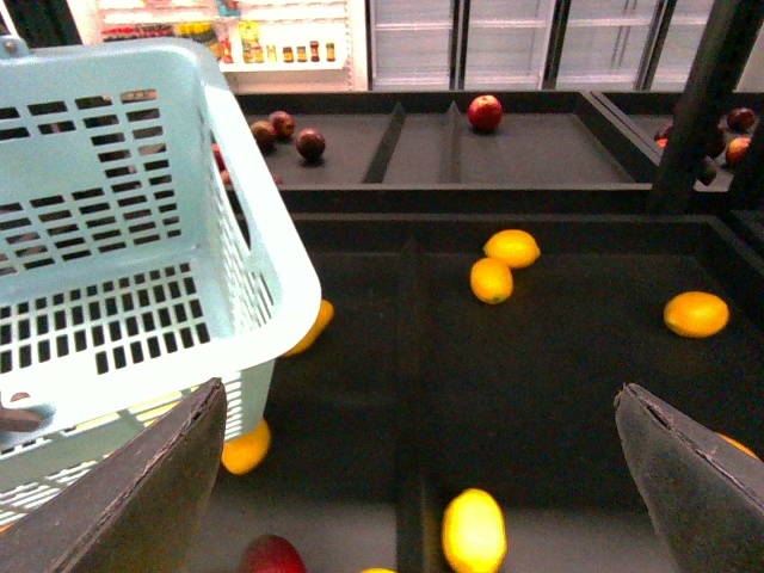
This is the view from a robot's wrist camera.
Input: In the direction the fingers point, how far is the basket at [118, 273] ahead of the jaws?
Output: 0.318m
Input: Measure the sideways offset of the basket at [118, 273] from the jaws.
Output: left by 0.258m
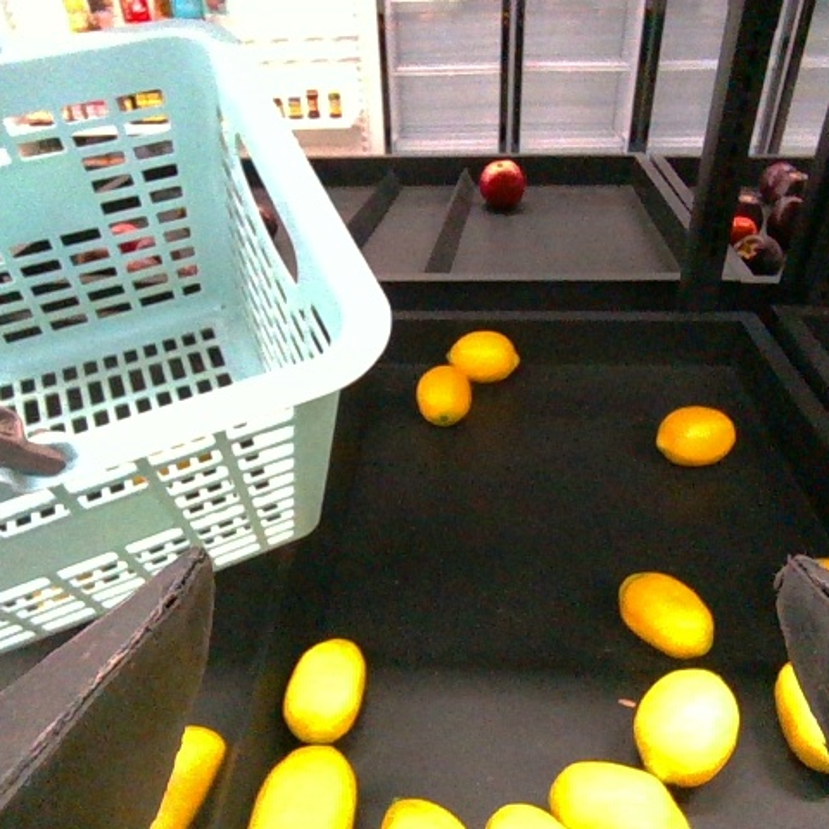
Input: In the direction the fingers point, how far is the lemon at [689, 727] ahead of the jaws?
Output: 0.224m
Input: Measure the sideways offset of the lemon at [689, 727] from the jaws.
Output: right by 0.162m
